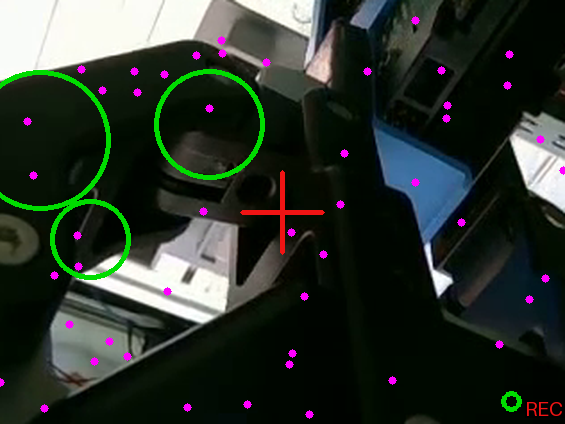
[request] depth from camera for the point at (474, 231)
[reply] roughly 133 millimeters
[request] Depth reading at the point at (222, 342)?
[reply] roughly 75 millimeters
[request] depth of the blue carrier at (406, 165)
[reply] roughly 133 millimeters
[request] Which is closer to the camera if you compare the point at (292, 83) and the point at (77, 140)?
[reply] the point at (77, 140)
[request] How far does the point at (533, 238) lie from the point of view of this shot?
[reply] roughly 115 millimeters
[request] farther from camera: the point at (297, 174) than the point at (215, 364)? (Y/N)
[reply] Y
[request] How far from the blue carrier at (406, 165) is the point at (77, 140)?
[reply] roughly 67 millimeters
